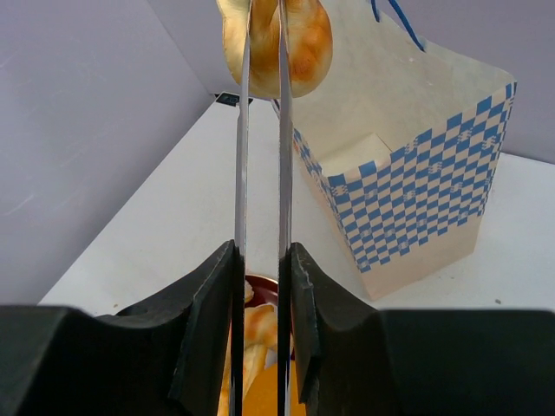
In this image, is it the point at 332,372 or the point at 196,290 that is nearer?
the point at 332,372

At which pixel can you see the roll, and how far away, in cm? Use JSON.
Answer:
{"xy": [299, 43], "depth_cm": 16.8}

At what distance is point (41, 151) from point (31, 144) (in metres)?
0.02

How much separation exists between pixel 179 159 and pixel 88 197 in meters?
0.21

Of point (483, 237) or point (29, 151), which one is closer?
point (483, 237)

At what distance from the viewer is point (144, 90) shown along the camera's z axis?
76.4cm

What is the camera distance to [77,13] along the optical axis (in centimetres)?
62.2

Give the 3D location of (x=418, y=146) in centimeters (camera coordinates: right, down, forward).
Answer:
(10.2, -4.8, 24.4)

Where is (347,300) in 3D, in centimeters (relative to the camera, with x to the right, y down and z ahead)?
(1.7, 2.2, 8.5)

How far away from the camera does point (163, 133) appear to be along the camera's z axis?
0.83m

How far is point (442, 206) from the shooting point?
0.33 metres

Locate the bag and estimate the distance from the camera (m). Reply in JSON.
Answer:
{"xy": [416, 191], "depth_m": 0.290}

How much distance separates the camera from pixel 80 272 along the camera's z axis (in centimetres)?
70.2

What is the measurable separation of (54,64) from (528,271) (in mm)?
826

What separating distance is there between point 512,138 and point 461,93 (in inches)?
10.71

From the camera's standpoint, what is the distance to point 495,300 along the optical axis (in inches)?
16.14

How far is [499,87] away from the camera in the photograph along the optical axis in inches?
9.58

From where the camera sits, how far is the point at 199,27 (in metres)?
0.69

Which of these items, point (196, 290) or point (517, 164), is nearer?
point (196, 290)
